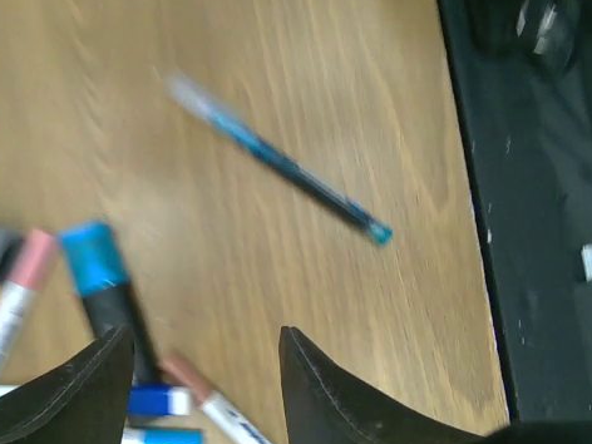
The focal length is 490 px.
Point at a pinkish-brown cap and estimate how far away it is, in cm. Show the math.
Pixel: (174, 364)
Edge pixels: (167, 356), (207, 397)
Size in pixels = sqrt((207 - 167)^2 + (397 - 356)^2) = 57 px
Real size ≈ 3.0 cm
Depth = focal length * real size / size in pixels = 490 * 3.0 / 57 = 25.8 cm
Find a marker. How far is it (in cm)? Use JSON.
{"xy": [35, 260], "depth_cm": 25.5}
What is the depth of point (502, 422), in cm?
25.3
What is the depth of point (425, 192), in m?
0.259
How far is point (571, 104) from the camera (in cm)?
25.7
